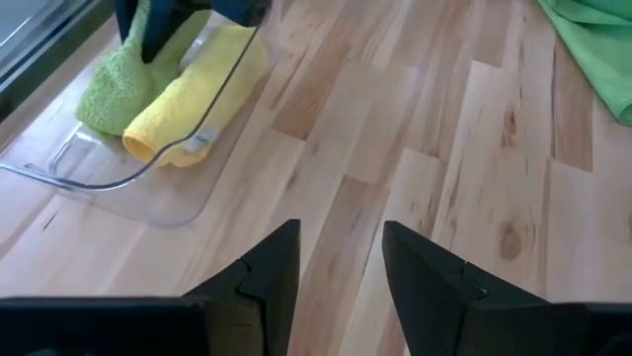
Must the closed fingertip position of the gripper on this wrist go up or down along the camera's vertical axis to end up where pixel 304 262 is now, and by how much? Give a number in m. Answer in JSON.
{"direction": "down", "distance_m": 0.043}

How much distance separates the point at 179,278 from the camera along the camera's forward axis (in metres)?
0.236

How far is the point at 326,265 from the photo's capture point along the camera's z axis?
24.5 centimetres

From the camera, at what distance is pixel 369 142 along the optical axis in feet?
0.961

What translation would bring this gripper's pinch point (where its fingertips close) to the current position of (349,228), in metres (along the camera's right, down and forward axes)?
(0.014, 0.019, 0.148)

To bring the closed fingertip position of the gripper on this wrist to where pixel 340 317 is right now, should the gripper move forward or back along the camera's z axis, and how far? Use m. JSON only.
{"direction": "forward", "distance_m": 0.120}

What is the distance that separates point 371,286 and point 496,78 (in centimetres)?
25.5

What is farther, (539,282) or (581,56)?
(581,56)

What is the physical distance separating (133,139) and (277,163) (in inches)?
4.44

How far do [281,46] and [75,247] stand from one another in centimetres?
26.0

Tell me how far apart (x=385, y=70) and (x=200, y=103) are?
0.617 ft

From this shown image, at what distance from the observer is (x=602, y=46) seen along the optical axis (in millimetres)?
344

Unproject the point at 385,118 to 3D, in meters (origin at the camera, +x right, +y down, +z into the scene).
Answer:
(0.064, -0.061, 0.306)

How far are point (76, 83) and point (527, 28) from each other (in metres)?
0.485

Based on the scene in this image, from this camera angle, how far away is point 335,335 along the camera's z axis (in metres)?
0.225

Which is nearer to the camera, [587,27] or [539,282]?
[539,282]

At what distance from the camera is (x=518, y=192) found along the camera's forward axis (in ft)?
0.913

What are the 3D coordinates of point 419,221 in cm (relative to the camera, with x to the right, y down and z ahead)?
(8.3, 3.2, 26.3)

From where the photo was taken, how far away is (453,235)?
25.9 centimetres

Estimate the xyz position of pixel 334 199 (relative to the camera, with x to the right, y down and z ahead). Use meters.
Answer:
(0.013, 0.015, 0.268)

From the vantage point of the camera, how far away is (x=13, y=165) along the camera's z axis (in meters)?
0.262

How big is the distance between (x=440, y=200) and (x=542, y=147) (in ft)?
0.394

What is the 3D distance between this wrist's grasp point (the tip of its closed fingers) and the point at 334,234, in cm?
14.7

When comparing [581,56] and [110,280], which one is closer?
[110,280]

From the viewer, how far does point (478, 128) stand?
30.6cm
